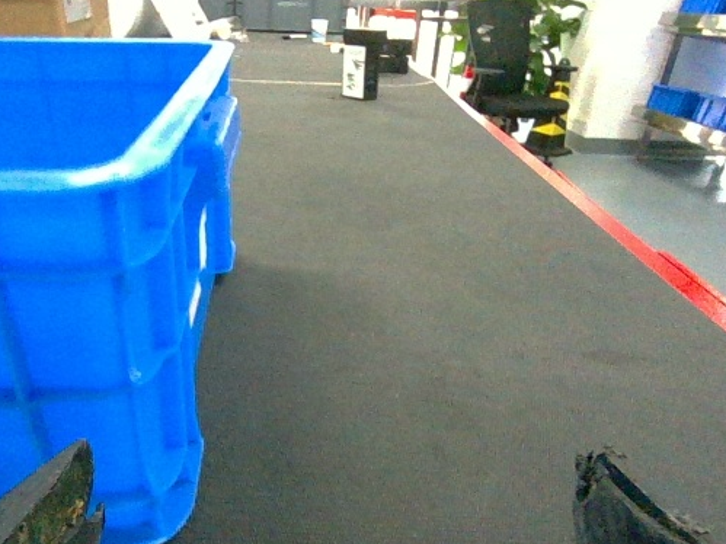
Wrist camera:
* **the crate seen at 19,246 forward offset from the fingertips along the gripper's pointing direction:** 7.3 cm.
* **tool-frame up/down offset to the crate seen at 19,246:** 0.9 cm up.
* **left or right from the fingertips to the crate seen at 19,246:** Left.
